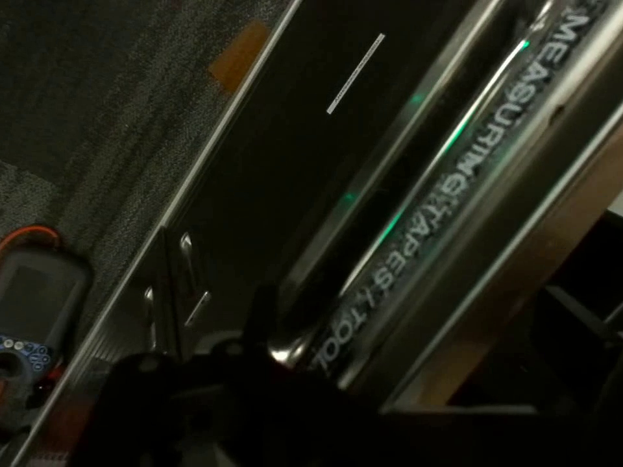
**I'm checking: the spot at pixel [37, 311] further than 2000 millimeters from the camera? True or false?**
false

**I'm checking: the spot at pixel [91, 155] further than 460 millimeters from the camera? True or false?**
true

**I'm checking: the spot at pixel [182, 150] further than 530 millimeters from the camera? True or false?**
true

